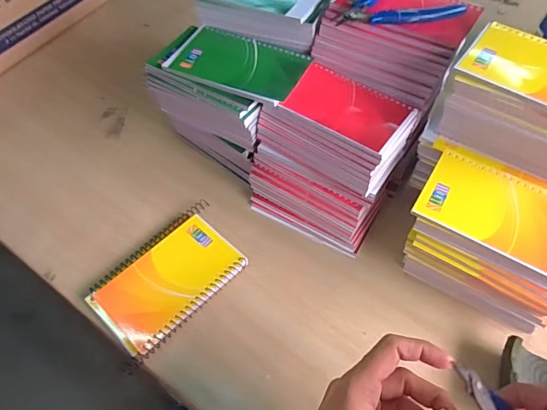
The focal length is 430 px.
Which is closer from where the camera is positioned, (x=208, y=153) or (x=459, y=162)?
(x=459, y=162)

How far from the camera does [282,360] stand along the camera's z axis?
0.394m

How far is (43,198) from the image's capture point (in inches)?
19.47

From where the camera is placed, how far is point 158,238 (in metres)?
0.458

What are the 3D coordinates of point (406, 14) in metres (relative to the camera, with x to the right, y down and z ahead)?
(0.125, -0.179, 0.396)

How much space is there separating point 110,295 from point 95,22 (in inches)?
20.02

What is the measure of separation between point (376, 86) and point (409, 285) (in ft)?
0.673

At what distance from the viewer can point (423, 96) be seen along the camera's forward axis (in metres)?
0.413

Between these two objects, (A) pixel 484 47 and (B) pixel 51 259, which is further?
(B) pixel 51 259

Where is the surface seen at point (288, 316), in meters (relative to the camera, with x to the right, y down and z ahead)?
(0.015, 0.109, 0.414)

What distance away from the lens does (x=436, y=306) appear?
42.0 cm

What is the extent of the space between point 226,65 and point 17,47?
40.3 cm

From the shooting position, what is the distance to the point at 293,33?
441 mm

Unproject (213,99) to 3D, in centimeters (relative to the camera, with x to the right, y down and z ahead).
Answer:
(-6.0, -10.6, 42.8)

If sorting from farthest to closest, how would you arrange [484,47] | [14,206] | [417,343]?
[14,206], [484,47], [417,343]

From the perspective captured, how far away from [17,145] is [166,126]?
0.184 meters

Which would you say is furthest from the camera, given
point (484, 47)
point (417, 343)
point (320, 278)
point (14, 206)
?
point (14, 206)

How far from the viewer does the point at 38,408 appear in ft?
4.107

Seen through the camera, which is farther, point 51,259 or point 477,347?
point 51,259

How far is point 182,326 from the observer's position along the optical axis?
408 millimetres

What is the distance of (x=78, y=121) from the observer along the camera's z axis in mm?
557

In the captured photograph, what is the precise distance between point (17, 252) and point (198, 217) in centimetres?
19.7

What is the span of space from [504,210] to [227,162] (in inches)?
11.46
